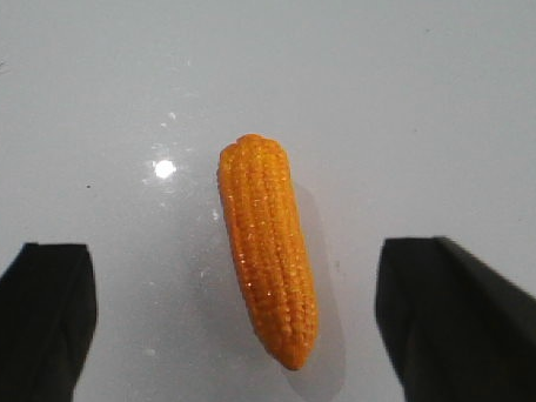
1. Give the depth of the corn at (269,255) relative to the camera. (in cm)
The depth is 31.8 cm.
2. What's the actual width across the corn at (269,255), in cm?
My estimate is 4.0 cm.
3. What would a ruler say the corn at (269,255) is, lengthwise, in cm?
13.7 cm, roughly.
